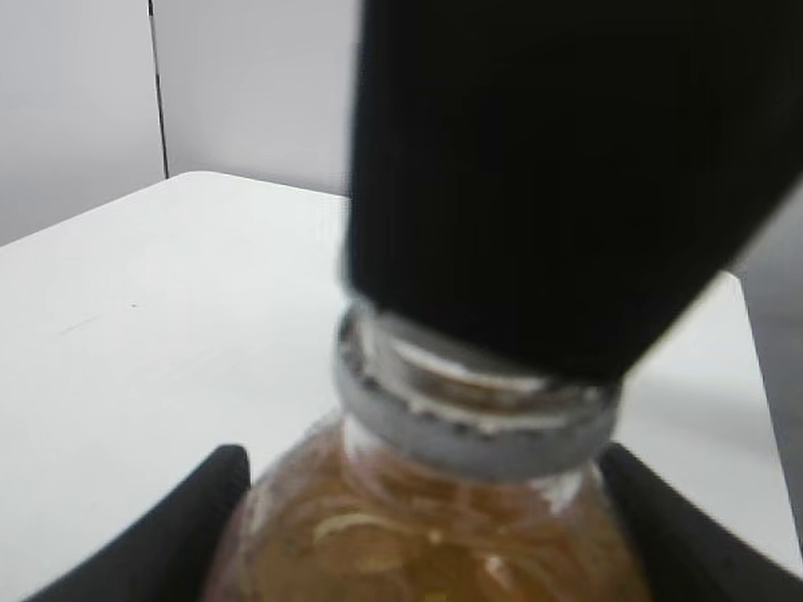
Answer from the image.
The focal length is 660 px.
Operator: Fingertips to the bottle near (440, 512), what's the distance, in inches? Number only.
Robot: 1.7
